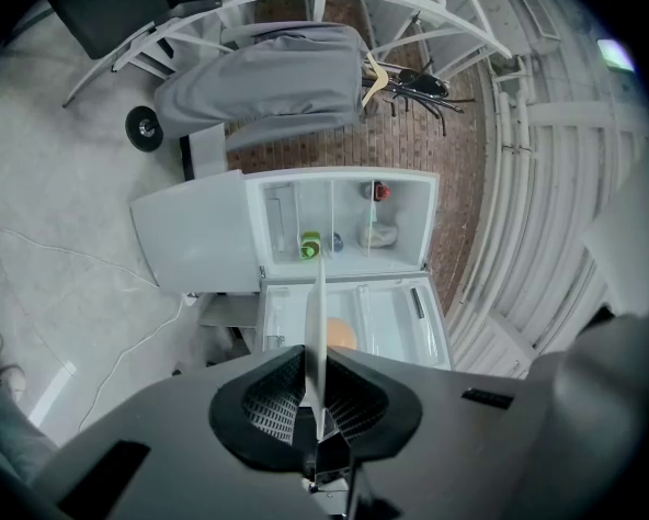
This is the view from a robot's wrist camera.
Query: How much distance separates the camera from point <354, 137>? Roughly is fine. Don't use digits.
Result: thirty-nine inches
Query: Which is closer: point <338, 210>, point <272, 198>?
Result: point <272, 198>
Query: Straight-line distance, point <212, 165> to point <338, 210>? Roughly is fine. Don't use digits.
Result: thirty-six inches
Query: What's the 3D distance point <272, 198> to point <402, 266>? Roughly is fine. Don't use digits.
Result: twenty-eight inches
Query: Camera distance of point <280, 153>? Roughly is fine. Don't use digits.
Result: thirty-nine inches
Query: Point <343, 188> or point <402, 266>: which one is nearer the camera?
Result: point <402, 266>
